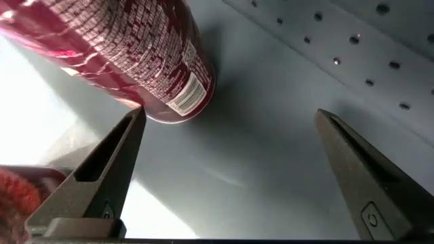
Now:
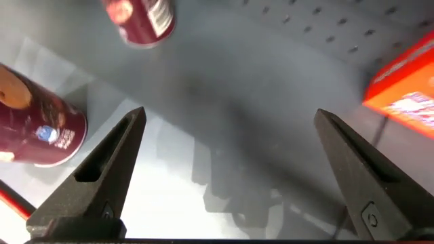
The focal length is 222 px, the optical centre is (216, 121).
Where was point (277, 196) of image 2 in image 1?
out of view
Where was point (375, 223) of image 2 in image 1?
on the gripper
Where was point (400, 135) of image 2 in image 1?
out of view
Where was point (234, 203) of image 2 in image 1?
out of view
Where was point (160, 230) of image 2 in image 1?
out of view
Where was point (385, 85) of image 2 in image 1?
out of view
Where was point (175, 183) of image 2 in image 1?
out of view
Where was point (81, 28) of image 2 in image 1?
hidden
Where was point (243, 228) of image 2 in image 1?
out of view
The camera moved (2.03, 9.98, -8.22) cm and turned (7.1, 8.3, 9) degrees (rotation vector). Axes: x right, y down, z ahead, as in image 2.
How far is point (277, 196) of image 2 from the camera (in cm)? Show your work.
In image 1: out of view, so can't triangulate
Estimated depth: about 20.7 cm
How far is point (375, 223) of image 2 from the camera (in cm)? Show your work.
In image 1: it moves with the camera, so can't triangulate
Estimated depth: about 7.4 cm
